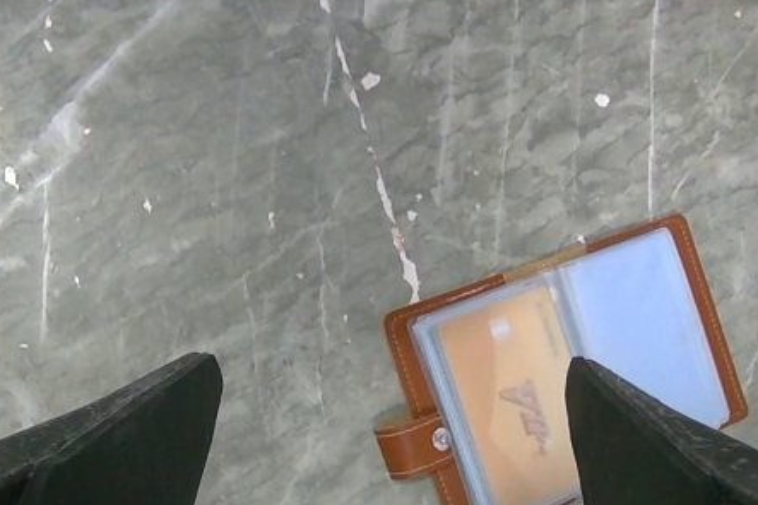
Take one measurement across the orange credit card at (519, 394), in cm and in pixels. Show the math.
True size ≈ 8.9 cm
Endpoints: (491, 302), (554, 503)
Size in the image = √((554 - 491)² + (503 - 302)²) = 211 px
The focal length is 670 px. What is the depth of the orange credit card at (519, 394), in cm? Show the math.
Depth = focal length × true size / size in the image = 670 × 8.9 / 211 = 28.3 cm
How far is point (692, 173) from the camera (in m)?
0.329
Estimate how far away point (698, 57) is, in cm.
33.6
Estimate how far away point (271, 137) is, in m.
0.274
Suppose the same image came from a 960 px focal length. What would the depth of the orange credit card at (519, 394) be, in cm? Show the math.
Depth = focal length × true size / size in the image = 960 × 8.9 / 211 = 40.5 cm
